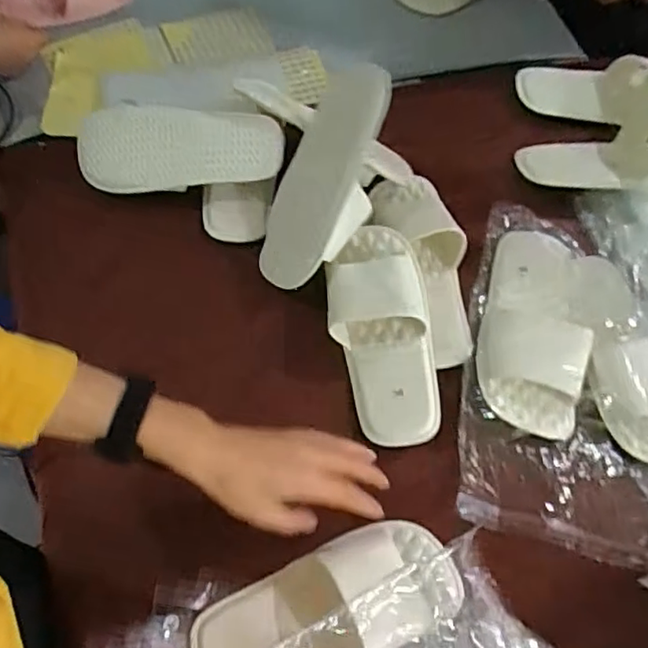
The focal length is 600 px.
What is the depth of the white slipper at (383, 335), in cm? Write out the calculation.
Opposite edges: (365, 225), (395, 447)
Physical size parallel to the image plane ~ 22.6 cm
Apparent size = sqrt((395 - 365)**2 + (447 - 225)**2) = 224 px
Distance from the camera = focal length * physical size / apparent size = 600 * 22.6 / 224 = 60.5 cm
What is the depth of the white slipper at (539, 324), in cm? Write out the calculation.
Opposite edges: (555, 237), (517, 428)
Physical size parallel to the image plane ~ 20.2 cm
Apparent size = sqrt((555 - 517)**2 + (428 - 237)**2) = 195 px
Distance from the camera = focal length * physical size / apparent size = 600 * 20.2 / 195 = 62.2 cm
